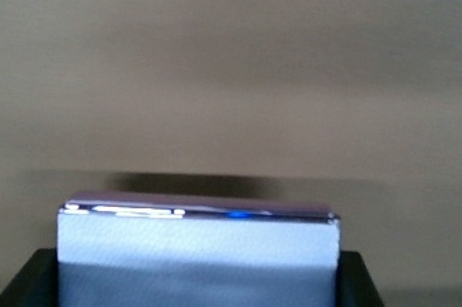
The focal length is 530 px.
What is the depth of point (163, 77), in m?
0.162
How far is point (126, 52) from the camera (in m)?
0.160
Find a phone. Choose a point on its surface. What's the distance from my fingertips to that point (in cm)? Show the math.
Where the fingertips would meet: at (202, 270), depth ≈ 16.4 cm
Phone: at (196, 298), depth ≈ 13.3 cm
Ahead = object depth − fingertip depth = 13.3 − 16.4 = -3.1 cm
Right of the fingertips ≈ 0.0 cm
Down from the fingertips ≈ -0.4 cm
Total distance = √(ahead² + right² + down²) = √((-3.1)² + 0.0² + (-0.4)²) = 3.1 cm
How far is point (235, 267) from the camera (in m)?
0.132
